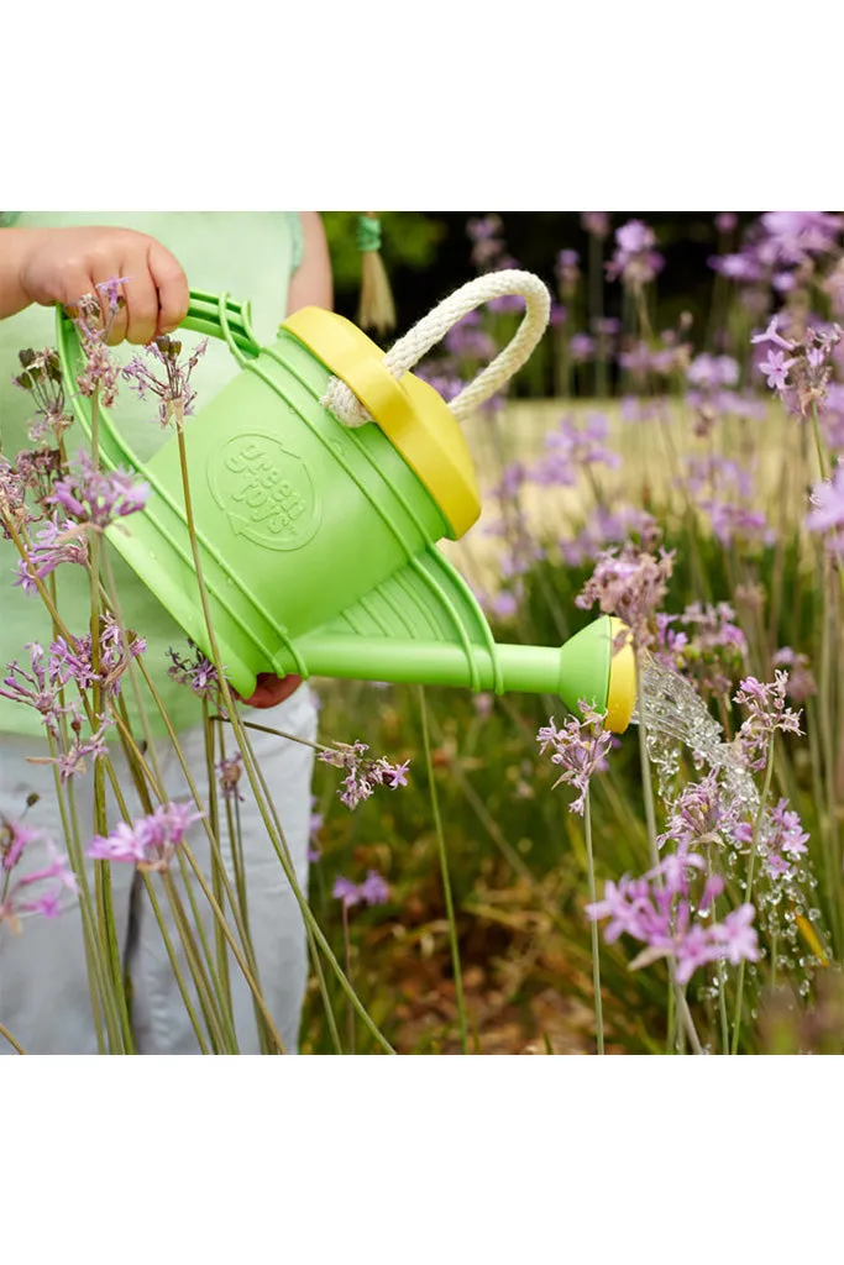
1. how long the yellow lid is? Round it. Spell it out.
Ten centimetres
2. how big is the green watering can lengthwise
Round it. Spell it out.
Twenty-seven centimetres
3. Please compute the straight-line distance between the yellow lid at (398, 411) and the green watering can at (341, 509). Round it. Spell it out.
Four centimetres
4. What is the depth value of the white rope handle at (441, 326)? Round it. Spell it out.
Sixty-nine centimetres
